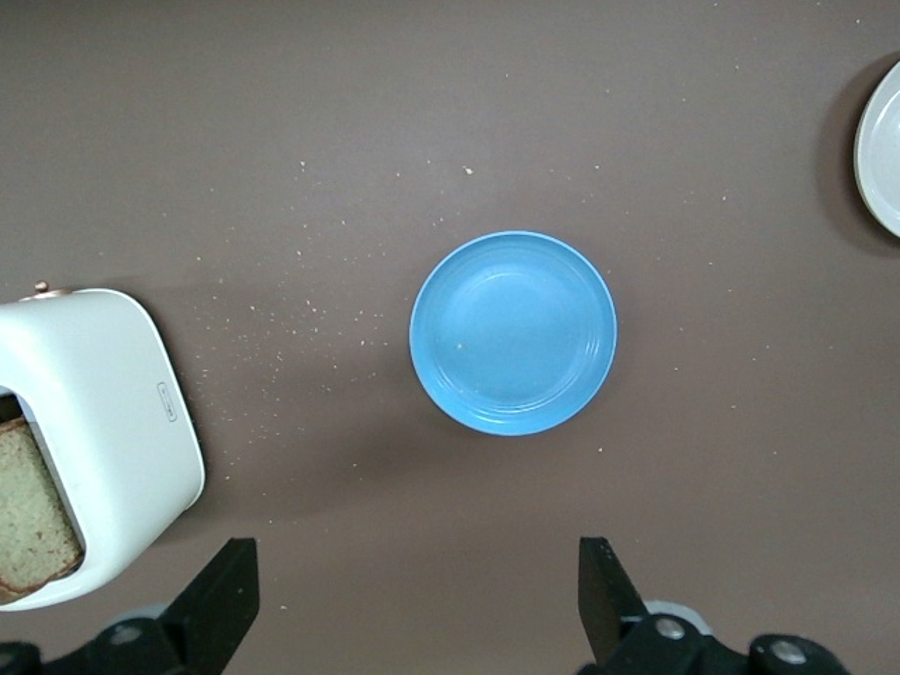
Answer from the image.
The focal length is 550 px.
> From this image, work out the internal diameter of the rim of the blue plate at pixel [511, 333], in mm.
185
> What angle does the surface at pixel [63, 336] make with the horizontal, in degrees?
88
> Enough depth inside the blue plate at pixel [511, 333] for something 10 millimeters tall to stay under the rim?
Yes.
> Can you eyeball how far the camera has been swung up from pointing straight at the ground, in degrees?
10
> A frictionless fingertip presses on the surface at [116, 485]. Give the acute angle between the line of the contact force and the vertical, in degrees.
80
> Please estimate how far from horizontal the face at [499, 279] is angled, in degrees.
3
